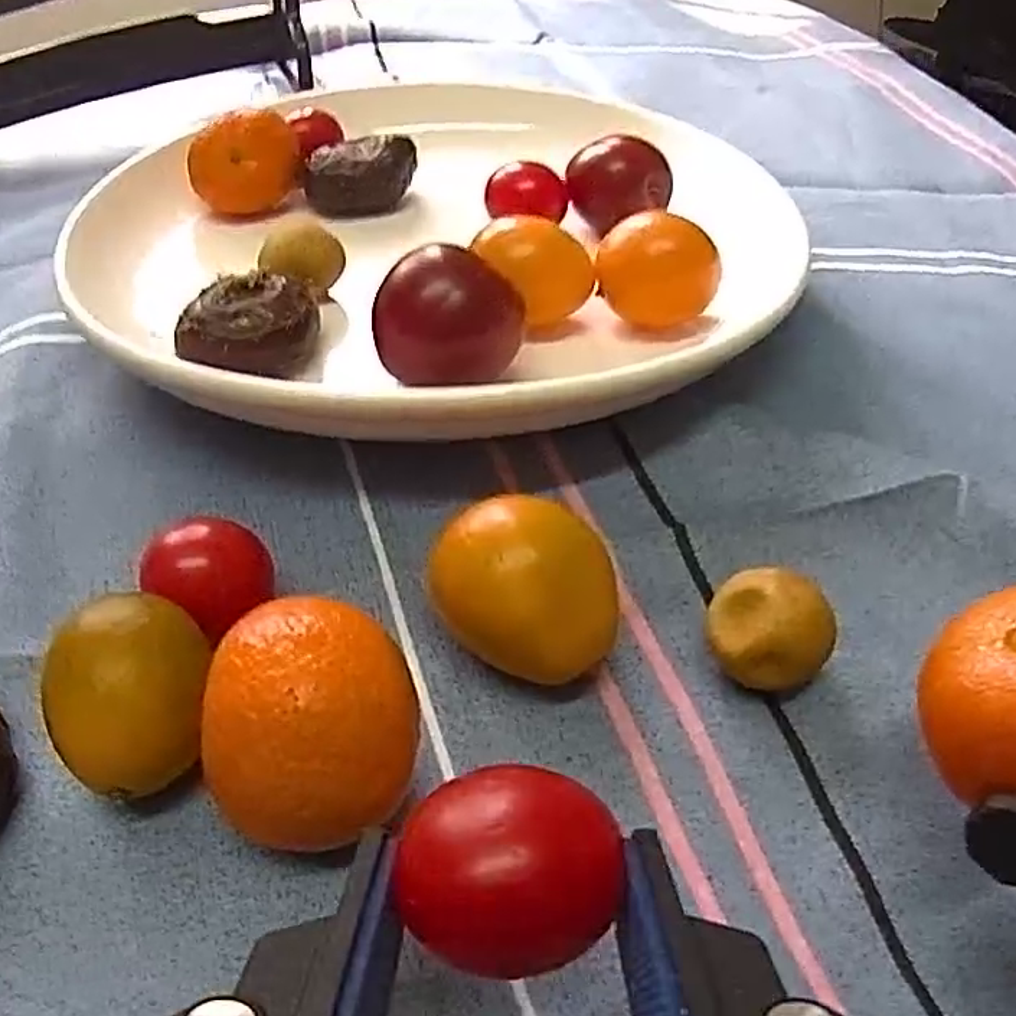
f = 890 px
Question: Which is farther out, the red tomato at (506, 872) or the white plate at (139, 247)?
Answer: The white plate.

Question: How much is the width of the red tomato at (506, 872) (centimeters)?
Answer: Roughly 2.9 centimeters.

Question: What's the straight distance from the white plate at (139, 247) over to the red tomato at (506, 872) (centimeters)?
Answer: Roughly 27.6 centimeters.

